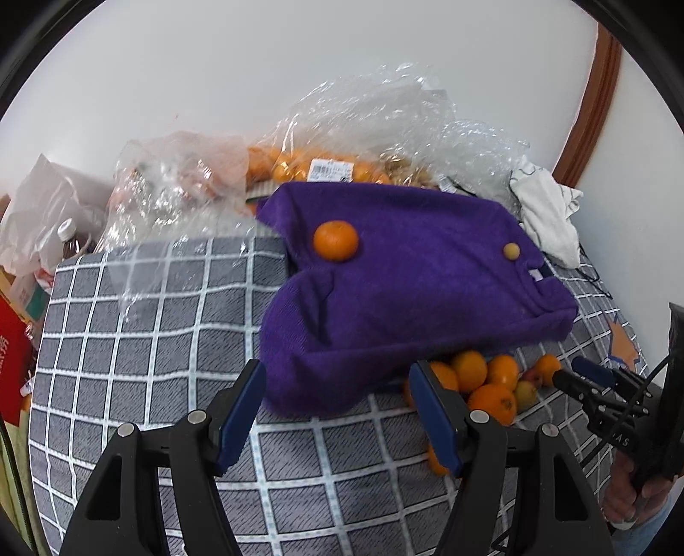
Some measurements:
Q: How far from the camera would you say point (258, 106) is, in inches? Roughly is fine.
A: 12 inches
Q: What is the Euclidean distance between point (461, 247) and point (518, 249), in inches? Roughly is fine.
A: 4 inches
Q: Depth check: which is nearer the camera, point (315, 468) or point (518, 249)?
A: point (315, 468)
